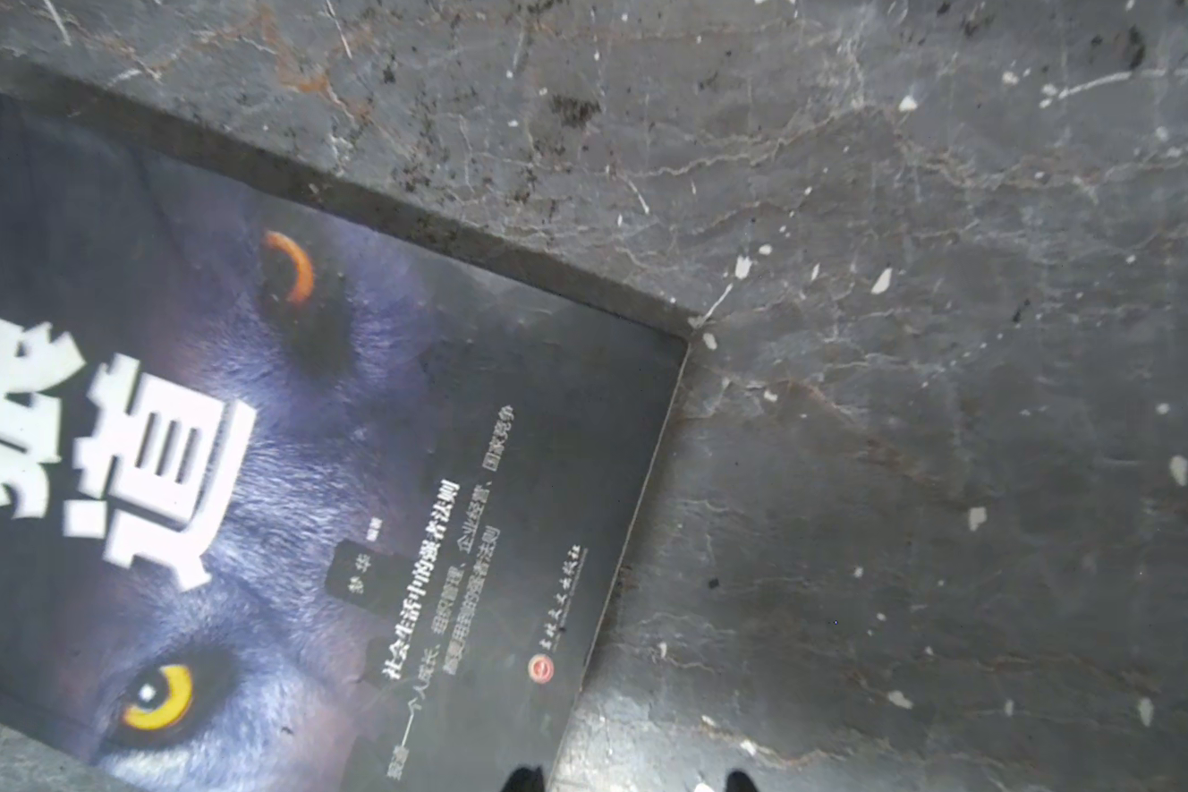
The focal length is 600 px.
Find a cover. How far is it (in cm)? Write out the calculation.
Location: (229, 472)
Edge pixels: (101, 768), (302, 207)
Span in the image = √((302 − 101)² + (768 − 207)²) = 596 px
Physical span ≈ 14.6 cm
Distance from the camera = focal length × physical span / span in the image = 600 × 14.6 / 596 = 14.7 cm
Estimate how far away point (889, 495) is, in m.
0.160
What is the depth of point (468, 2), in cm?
17.3
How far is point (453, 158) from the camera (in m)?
0.172
